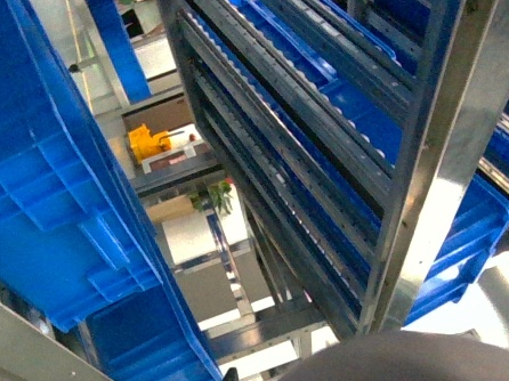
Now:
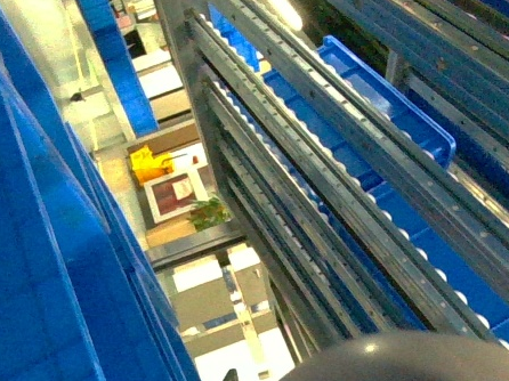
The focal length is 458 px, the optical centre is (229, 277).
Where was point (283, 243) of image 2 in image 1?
[252, 162]
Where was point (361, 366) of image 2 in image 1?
on the gripper
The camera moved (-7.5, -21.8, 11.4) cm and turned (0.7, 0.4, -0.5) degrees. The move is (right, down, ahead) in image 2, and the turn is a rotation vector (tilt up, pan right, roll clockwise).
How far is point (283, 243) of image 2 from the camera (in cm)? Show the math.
Same point in image 1: (252, 162)
Lens distortion: small
Without the rotation = (252, 162) rotated by (-0.7, -0.4, 0.5) degrees = (250, 168)
Parallax in y = 168 - 243 = -75 px
Pixels from centre = 168 - 277 = -109 px
Depth = (focal length × move down - pixels from centre × move ahead) / parallax = (458 × (-21.8) - (-109) × 11.4) / (-75) = (-9984.4 - (-1242.6)) / (-75) = -8741.8 / (-75) = 116.6 cm
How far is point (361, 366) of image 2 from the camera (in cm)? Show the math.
Same point in image 1: it moves with the camera, so can't triangulate
Depth by eye ≈ 7.5 cm
